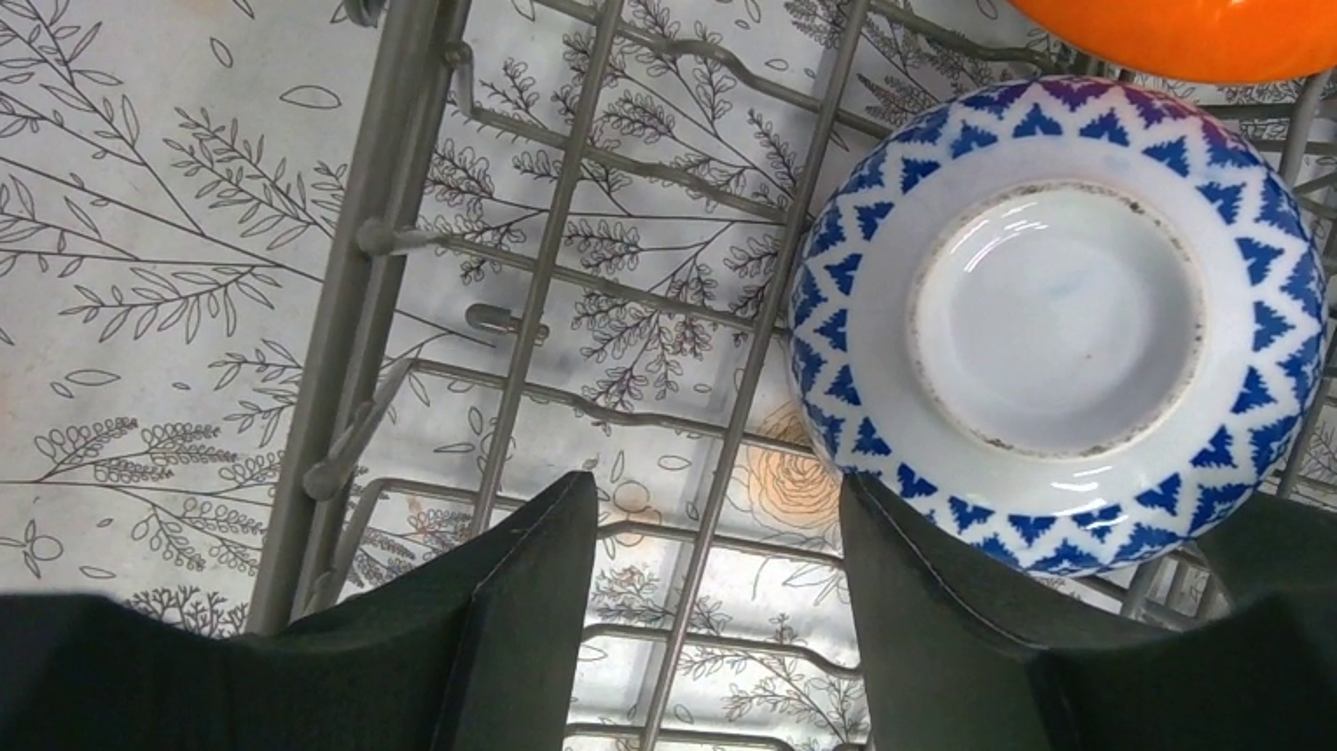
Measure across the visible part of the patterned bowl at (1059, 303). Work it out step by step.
Actual size ~ 9.6 cm
Edges: (842, 187), (1286, 444)
Size in pixels = sqrt((1286 - 842)**2 + (444 - 187)**2) = 513 px
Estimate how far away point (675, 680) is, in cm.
21.2
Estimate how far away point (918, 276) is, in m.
0.131
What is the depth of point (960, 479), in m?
0.140
